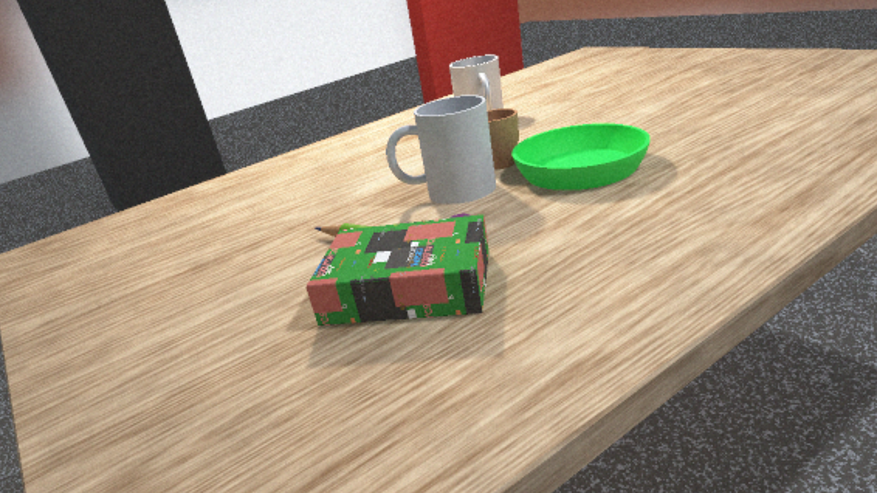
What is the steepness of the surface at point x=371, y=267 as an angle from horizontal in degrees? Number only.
0
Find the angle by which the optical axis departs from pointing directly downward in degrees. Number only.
65
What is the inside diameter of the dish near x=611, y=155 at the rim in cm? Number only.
13.2
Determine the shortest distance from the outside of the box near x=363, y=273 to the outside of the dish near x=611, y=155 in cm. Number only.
12.8
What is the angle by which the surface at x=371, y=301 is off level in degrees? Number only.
90
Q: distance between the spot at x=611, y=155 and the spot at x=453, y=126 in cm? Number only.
19.2
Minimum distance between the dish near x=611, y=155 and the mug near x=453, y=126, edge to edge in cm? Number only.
2.2
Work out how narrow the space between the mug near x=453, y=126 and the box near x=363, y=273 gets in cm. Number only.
11.9
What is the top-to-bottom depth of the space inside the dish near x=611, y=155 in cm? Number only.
2.5
